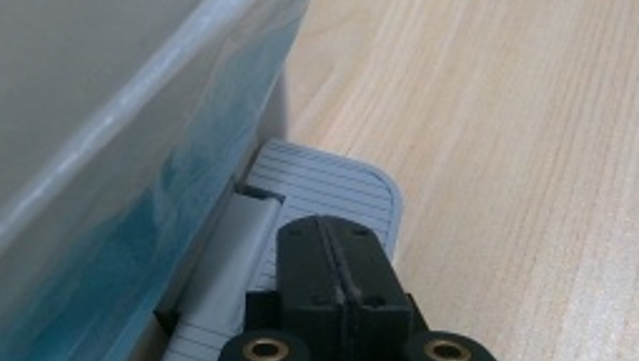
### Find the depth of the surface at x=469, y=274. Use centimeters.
12.9 centimeters

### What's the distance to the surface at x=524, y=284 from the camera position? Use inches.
5.0 inches

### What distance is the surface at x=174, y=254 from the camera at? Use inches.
3.3 inches

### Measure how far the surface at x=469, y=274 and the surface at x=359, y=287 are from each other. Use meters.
0.058 meters

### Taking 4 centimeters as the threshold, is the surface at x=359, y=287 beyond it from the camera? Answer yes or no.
yes

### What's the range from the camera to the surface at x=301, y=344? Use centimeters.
6.8 centimeters

